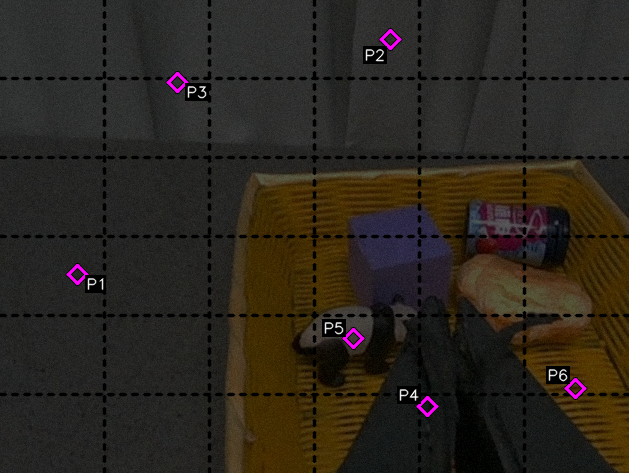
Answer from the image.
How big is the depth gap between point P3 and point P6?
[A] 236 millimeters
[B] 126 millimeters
[A] 236 millimeters
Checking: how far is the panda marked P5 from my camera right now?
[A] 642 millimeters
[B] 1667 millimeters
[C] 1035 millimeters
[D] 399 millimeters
[D] 399 millimeters
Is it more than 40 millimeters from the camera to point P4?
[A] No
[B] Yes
[B] Yes
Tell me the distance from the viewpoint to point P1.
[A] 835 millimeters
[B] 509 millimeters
[B] 509 millimeters
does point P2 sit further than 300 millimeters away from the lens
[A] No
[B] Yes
[B] Yes
